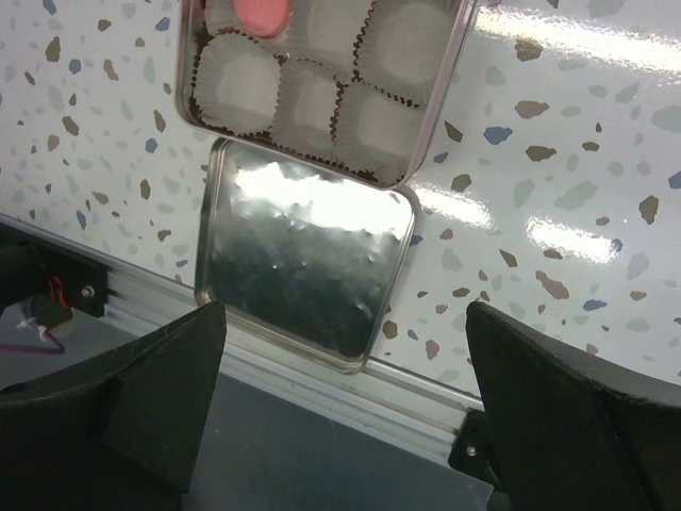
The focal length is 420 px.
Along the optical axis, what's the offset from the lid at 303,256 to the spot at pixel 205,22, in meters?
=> -0.075
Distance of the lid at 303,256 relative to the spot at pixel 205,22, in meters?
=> 0.196
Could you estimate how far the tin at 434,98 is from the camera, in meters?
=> 0.258
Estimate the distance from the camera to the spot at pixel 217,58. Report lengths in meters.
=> 0.317
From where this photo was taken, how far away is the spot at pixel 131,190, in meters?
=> 0.416
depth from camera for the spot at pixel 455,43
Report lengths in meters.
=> 0.253
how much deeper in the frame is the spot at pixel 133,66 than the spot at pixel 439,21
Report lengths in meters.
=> 0.090
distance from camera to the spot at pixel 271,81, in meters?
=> 0.324
